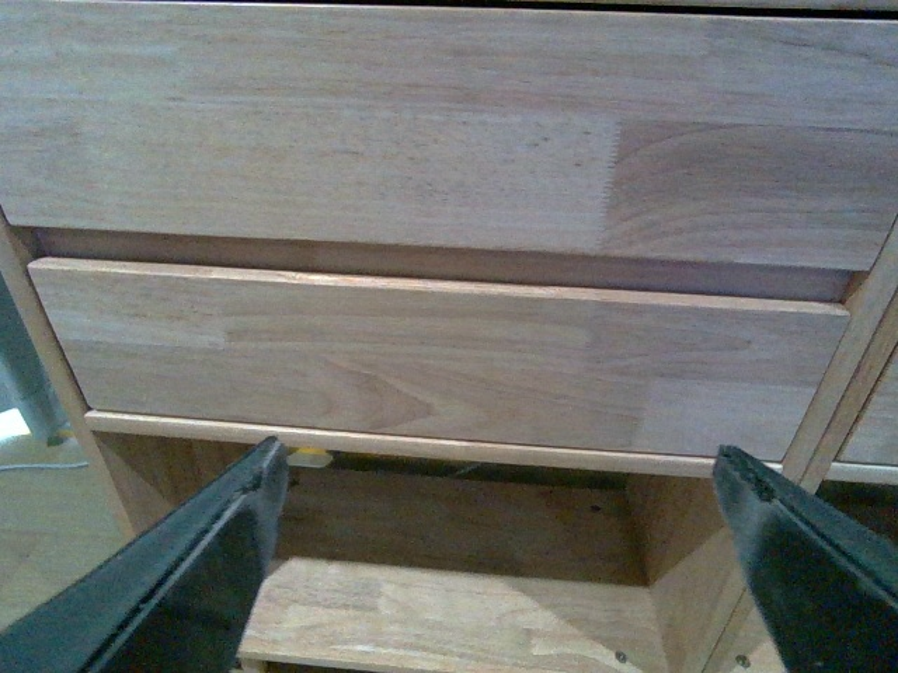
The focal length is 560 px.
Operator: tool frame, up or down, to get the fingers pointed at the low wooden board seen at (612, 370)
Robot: Down
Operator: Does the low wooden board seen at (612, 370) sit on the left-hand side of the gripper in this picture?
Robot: Nope
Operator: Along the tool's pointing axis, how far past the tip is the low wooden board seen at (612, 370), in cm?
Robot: 24.9 cm
